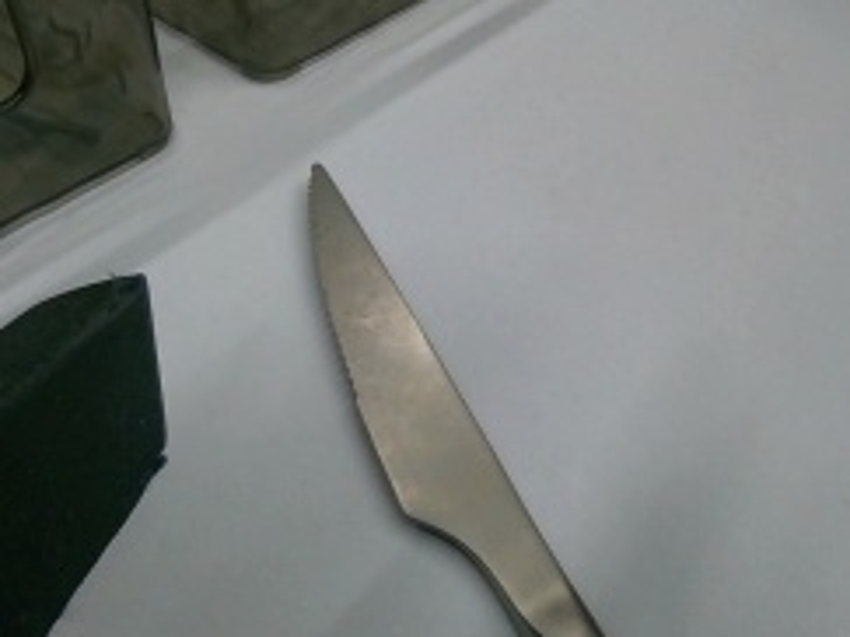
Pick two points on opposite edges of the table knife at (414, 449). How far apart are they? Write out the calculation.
Physical size ≈ 2.2 cm
Opposite edges: (381, 470), (474, 414)
Apparent size = sqrt((474 - 381)^2 + (470 - 414)^2) = 109 px
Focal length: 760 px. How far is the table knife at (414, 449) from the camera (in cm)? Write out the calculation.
Distance from the camera = focal length * physical size / apparent size = 760 * 2.2 / 109 = 15.3 cm
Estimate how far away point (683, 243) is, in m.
0.202
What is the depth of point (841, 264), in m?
0.201
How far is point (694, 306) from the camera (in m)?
0.187
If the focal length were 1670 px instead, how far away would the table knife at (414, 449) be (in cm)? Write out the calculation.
Distance from the camera = focal length * physical size / apparent size = 1670 * 2.2 / 109 = 33.7 cm
